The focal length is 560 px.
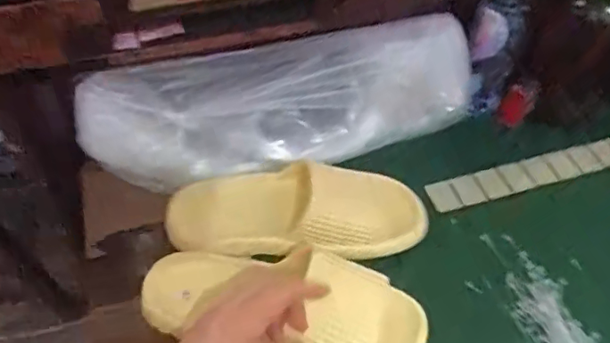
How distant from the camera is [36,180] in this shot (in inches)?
27.05

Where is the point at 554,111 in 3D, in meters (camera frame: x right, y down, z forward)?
(0.328, -0.079, 0.743)

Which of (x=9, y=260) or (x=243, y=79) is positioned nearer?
(x=243, y=79)

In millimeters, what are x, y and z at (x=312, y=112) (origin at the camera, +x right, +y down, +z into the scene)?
(8, -65, 621)

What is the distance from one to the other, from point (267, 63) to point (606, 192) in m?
0.42

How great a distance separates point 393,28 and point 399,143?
147 mm

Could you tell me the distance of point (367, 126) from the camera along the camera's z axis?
0.64 metres

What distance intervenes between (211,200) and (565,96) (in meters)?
0.48

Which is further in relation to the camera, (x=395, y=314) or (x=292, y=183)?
(x=292, y=183)

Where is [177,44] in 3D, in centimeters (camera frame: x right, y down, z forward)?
(-13.1, -13.1, 57.5)

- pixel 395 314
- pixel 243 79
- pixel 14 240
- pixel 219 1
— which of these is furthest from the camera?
pixel 14 240

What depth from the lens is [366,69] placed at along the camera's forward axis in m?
0.61

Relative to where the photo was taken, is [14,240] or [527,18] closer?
[527,18]

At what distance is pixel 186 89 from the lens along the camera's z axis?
614 mm

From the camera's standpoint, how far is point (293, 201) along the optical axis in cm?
59.3

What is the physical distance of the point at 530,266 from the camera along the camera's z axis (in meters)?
0.58

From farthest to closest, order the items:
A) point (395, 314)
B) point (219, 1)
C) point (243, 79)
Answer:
point (243, 79) > point (219, 1) > point (395, 314)

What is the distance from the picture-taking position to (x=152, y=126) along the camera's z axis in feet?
1.92

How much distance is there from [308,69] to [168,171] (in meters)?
0.19

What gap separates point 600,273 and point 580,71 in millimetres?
260

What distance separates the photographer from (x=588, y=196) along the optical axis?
2.134 ft

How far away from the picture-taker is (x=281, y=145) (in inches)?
24.45

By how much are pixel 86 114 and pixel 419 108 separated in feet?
1.22
